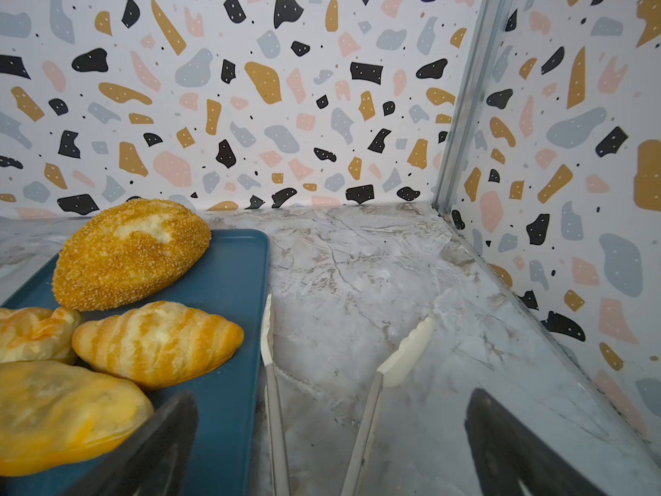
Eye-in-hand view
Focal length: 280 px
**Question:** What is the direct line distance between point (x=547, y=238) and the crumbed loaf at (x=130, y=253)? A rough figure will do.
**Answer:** 19 inches

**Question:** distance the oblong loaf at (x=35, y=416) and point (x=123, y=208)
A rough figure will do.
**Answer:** 7 inches

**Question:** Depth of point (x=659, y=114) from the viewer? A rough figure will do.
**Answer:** 10 inches

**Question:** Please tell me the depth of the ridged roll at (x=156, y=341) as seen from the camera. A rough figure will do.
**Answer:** 9 inches

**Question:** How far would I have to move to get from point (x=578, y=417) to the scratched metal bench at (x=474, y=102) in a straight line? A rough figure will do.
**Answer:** I don't see any scratched metal bench in this image.

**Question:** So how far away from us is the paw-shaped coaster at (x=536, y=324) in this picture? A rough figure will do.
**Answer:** The camera can't see the paw-shaped coaster from here.

